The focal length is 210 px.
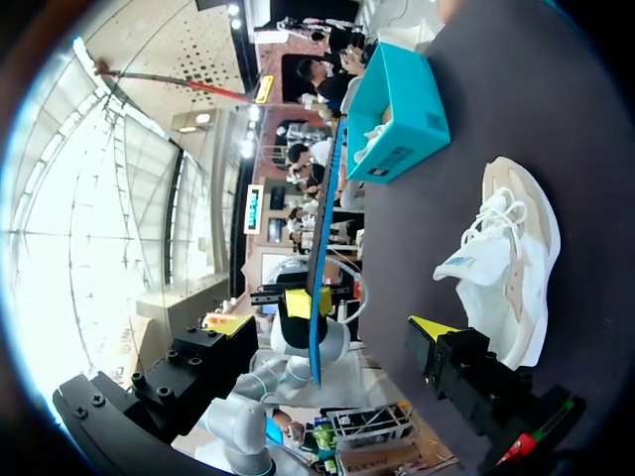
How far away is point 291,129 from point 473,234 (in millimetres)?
4808

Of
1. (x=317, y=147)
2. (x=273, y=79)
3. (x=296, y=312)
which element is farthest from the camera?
(x=273, y=79)

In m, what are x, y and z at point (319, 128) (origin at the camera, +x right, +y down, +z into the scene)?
(-0.267, -2.616, 4.215)

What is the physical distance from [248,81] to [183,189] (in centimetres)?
383.6

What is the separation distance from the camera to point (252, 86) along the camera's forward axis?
183.51 inches

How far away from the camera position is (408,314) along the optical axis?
513 mm

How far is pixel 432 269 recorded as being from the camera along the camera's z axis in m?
0.431

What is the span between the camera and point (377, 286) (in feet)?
2.436

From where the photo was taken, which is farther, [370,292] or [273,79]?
[273,79]

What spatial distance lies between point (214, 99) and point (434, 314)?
7.140 meters

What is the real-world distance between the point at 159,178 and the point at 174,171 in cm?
70.7

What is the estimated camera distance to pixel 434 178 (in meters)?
0.425

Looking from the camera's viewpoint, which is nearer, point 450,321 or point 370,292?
point 450,321

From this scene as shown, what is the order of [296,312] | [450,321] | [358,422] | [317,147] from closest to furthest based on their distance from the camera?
[296,312] < [450,321] < [358,422] < [317,147]

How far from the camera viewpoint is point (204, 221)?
5.809 m

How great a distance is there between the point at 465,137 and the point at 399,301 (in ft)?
1.523

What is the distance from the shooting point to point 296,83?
4.654 m

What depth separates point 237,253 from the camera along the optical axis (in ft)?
22.418

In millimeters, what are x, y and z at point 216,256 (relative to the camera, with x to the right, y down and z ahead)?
(-3980, 429, 6459)

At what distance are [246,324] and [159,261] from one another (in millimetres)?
6251

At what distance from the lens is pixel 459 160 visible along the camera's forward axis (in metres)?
0.332

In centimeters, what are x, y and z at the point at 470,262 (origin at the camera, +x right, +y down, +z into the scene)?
(11.9, 1.6, 15.0)

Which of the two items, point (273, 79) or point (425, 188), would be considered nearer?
point (425, 188)
